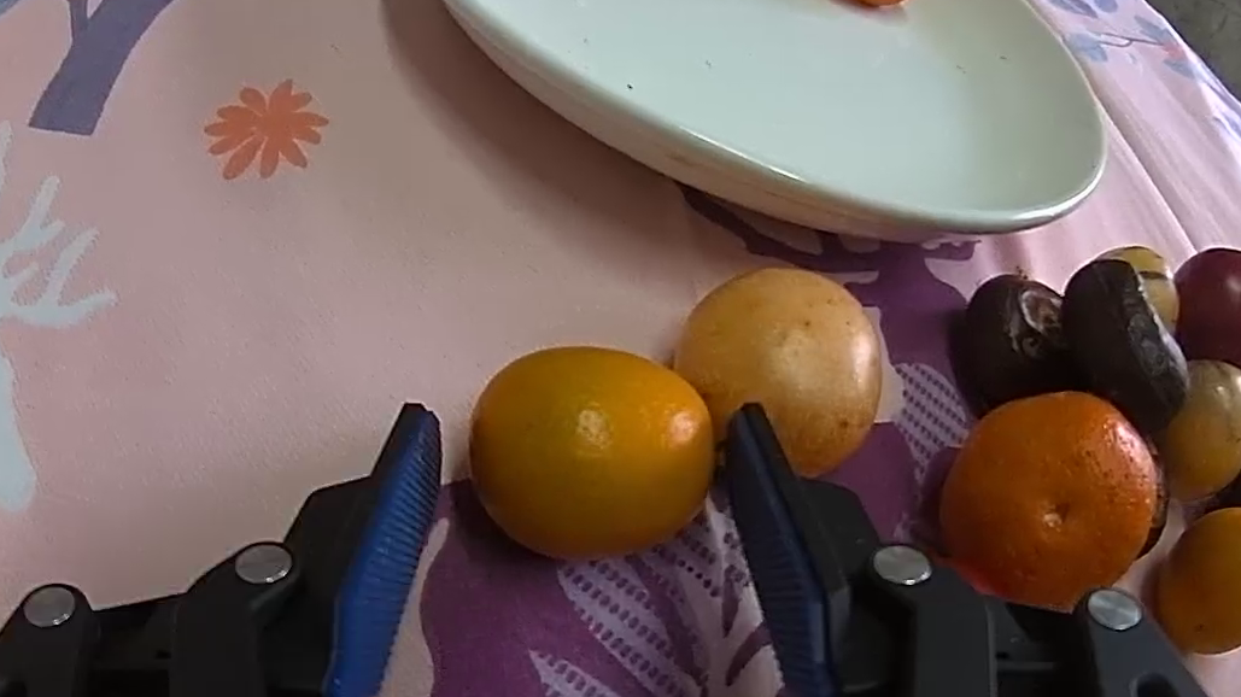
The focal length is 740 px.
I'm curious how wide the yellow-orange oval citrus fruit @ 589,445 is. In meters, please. 0.038m
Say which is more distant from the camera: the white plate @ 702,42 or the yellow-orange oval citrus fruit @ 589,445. The white plate
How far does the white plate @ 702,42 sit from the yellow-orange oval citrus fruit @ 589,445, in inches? 6.5in
